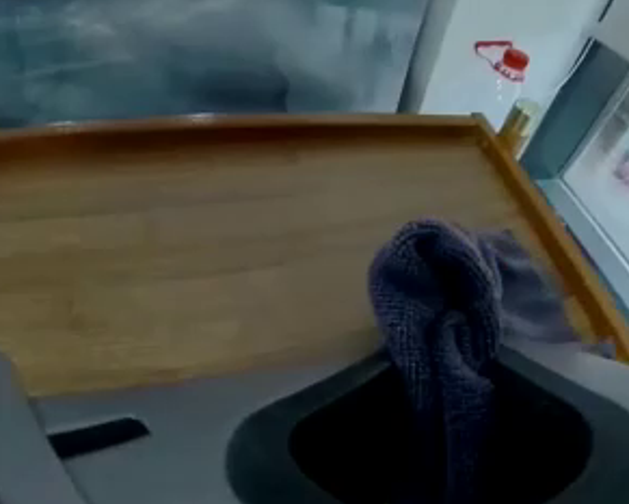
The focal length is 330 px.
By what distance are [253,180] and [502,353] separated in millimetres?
158

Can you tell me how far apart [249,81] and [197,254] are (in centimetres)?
24.4

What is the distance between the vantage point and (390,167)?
0.661 feet

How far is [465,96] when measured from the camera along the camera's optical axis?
359 millimetres

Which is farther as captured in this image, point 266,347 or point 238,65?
point 238,65

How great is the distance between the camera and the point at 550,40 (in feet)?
0.990

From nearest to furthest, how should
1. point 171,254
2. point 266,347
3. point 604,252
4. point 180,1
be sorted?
1. point 266,347
2. point 171,254
3. point 180,1
4. point 604,252

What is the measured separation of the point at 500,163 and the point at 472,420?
7.17 inches

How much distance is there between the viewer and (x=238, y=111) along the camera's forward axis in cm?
36.9

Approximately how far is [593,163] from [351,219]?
68.7 centimetres

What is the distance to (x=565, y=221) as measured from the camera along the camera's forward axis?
1.557 feet

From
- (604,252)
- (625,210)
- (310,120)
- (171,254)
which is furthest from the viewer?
(625,210)

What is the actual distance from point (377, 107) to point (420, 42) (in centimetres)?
9.8

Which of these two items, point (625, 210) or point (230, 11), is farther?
point (625, 210)

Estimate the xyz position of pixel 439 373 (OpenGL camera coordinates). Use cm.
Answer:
(3.2, -3.5, -8.7)

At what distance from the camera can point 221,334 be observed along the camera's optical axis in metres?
0.155

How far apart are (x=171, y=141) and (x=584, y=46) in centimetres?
53.1

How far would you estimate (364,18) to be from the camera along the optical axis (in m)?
0.282

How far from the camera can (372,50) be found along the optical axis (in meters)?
0.313

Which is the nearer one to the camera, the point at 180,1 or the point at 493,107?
the point at 180,1

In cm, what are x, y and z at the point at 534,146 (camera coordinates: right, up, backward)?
(37.5, 17.8, -45.6)

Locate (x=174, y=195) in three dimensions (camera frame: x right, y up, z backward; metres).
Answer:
(-0.078, 0.028, -0.188)

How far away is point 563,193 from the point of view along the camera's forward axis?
0.506 meters
